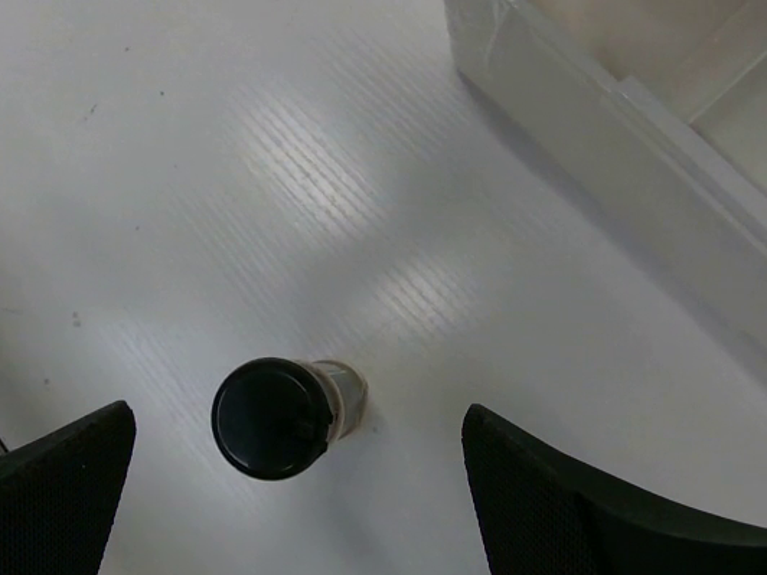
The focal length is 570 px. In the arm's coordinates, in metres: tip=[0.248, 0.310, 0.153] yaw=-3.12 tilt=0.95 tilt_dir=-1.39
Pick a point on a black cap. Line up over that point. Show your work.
Black cap: at (271, 411)
Where the gripper would land: (326, 407)
Offset right in the image ≈ -0.017 m
Offset up in the image ≈ -0.002 m
Image right, in the arm's axes = (cos(yaw), sin(yaw)) = (cos(-3.12), sin(-3.12)) = (-1.000, -0.022)
Image up, in the arm's axes = (-sin(yaw), cos(yaw)) = (0.022, -1.000)
Move = offset right × image right + offset up × image up = -0.017 × (-1.000, -0.022) + (-0.002) × (0.022, -1.000) = (0.017, 0.002) m
Goal = tip + move = (0.248, 0.310) + (0.017, 0.002) = (0.265, 0.312) m
Length of the move = √(0.017² + 0.002²) = 0.017 m
Lined up to begin with (within 0.02 m)? 0.017 < 0.02, so yes
